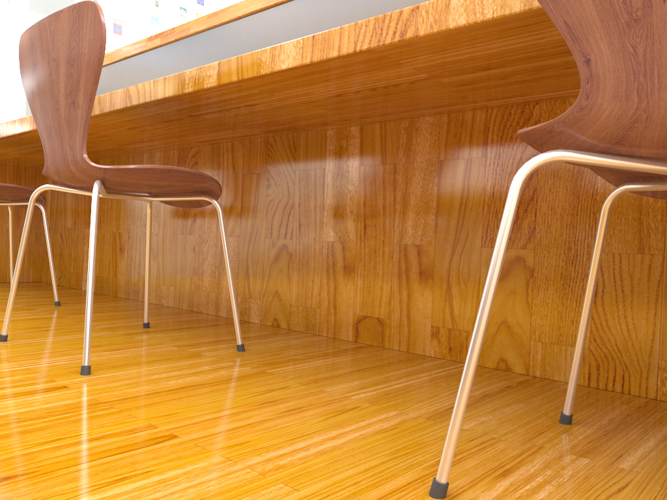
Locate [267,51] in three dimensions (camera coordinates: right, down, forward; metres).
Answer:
(-0.12, -0.36, 1.05)

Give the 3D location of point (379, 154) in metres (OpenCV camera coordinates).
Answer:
(0.11, -0.24, 1.44)

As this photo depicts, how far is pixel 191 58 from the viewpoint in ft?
6.77

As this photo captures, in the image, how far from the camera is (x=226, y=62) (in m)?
1.13

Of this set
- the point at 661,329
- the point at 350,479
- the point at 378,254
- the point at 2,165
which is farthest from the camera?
the point at 2,165

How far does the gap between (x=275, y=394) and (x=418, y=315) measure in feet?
1.66

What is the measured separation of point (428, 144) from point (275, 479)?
92 centimetres

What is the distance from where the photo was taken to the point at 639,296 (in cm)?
105

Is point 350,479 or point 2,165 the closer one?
point 350,479

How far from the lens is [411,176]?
138 cm

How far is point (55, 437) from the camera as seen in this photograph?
0.72 metres

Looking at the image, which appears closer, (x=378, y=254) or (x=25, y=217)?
(x=378, y=254)

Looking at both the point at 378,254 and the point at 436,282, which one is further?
the point at 378,254

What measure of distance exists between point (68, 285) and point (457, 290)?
197 centimetres

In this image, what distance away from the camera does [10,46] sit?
7969 millimetres

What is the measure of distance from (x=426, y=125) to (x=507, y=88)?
0.94ft

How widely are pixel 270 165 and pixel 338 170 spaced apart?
0.27 metres

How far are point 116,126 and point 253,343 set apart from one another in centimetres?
75

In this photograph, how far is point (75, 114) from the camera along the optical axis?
1.13 meters

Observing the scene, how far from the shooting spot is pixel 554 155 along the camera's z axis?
57 cm

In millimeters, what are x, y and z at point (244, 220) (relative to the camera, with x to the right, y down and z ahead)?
(-275, -92, 1786)

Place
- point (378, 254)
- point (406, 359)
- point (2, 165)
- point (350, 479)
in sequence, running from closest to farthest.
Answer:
point (350, 479), point (406, 359), point (378, 254), point (2, 165)

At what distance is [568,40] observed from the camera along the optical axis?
55 centimetres
